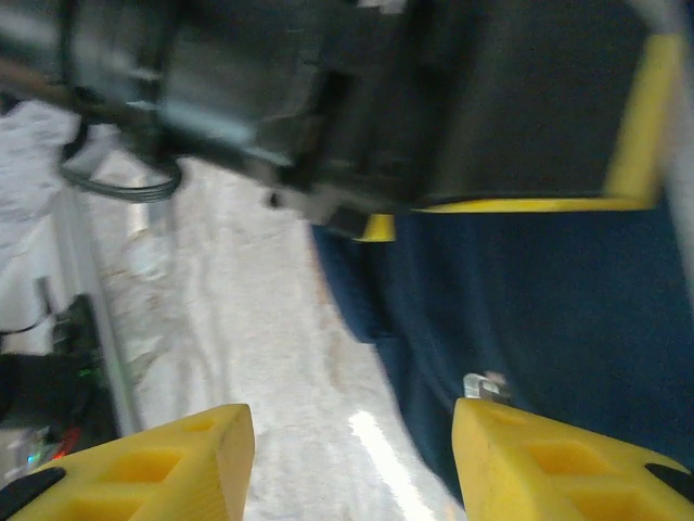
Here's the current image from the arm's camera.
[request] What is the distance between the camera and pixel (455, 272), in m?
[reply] 0.200m
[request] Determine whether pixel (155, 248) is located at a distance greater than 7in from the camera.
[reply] yes
